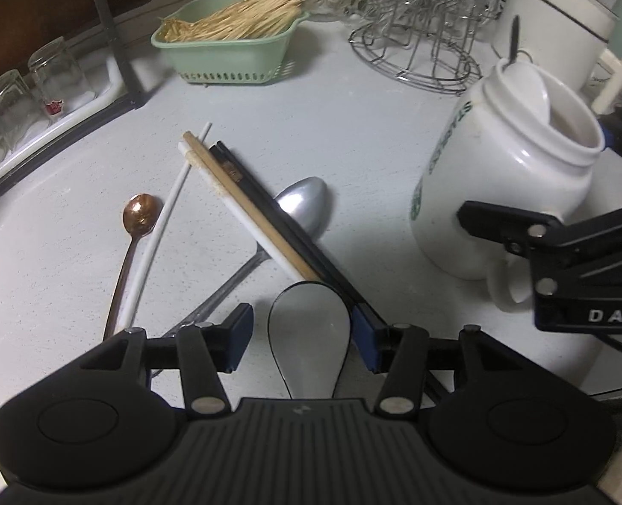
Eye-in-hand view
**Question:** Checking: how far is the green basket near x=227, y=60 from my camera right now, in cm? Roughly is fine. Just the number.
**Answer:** 24

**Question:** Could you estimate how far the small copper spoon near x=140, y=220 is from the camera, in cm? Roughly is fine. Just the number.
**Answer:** 20

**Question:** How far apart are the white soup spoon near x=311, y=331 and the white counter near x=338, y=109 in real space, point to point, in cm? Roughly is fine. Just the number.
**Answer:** 20

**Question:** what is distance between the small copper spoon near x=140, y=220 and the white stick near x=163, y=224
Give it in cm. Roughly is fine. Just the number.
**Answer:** 2

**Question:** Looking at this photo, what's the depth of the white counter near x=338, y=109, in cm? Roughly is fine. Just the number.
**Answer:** 27

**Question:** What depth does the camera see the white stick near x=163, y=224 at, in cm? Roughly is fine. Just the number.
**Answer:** 21

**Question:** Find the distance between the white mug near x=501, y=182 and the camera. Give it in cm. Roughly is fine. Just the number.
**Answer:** 12

